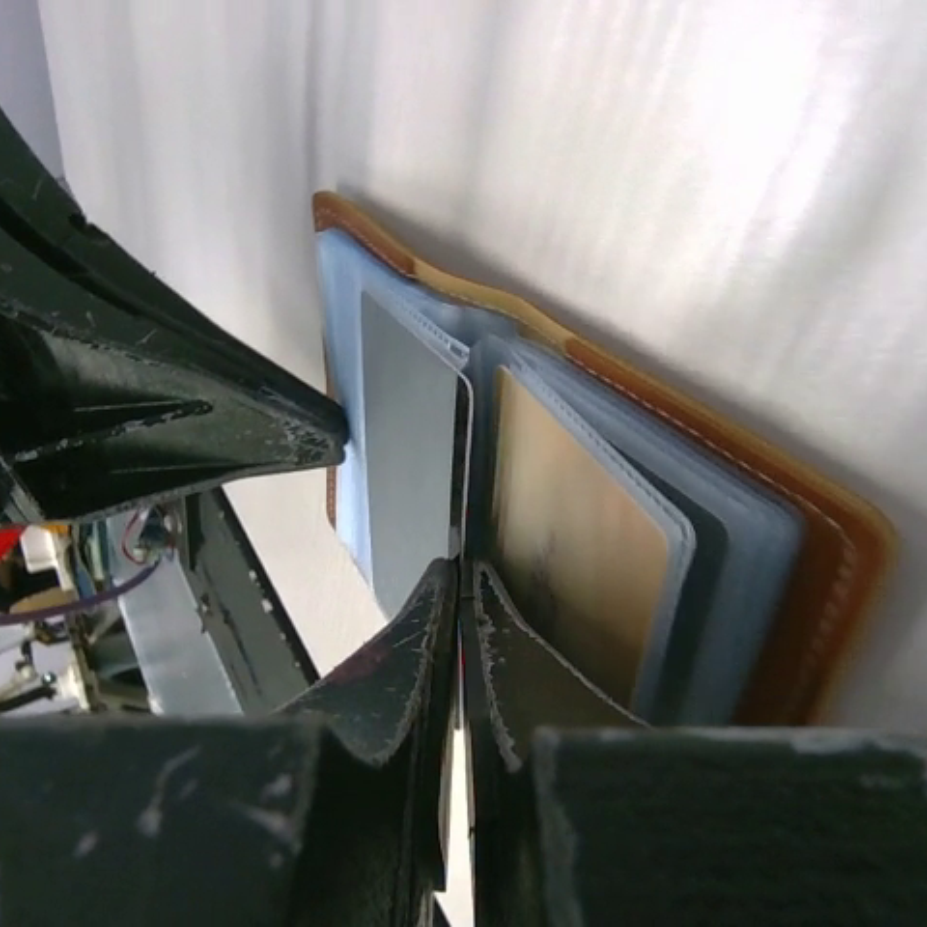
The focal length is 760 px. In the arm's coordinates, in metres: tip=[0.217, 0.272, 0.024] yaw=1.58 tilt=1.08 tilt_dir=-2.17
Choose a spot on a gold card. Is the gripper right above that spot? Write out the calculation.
Gold card: at (582, 555)
Spot straight below the gripper: (516, 556)
Offset right in the picture ≈ 0.035 m
Offset up in the picture ≈ 0.019 m
Picture right, in the arm's axes = (cos(yaw), sin(yaw)) = (cos(1.58), sin(1.58)) = (-0.009, 1.000)
Picture up, in the arm's axes = (-sin(yaw), cos(yaw)) = (-1.000, -0.009)
Move = offset right × picture right + offset up × picture up = 0.035 × (-0.009, 1.000) + 0.019 × (-1.000, -0.009) = (-0.019, 0.035) m
New position = tip + move = (0.217, 0.272) + (-0.019, 0.035) = (0.198, 0.307) m
Distance to move = √((-0.019)² + 0.035²) = 0.040 m
Lined up (within 0.02 m)? 0.040 ≥ 0.02, so no
